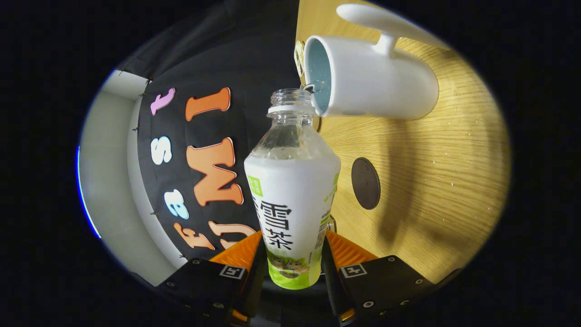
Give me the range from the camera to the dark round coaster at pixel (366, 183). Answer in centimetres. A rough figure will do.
about 29 cm

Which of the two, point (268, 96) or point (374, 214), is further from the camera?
point (268, 96)

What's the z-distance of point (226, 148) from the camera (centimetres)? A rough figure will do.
about 65 cm

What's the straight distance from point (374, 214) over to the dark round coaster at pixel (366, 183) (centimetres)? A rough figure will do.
about 8 cm

